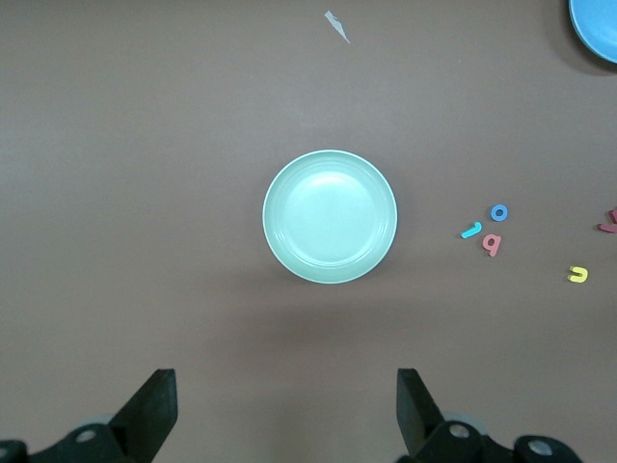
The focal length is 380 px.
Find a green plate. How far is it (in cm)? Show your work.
Location: (329, 204)
Opposite edges: (282, 169), (376, 263)
Span in the image = √((376 − 282)² + (263 − 169)²) = 133 px
True span ≈ 19.6 cm
Distance = focal length × true span / span in the image = 380 × 19.6 / 133 = 56.0 cm
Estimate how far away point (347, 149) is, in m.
0.559
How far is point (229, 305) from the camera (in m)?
0.602
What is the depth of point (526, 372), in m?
0.600
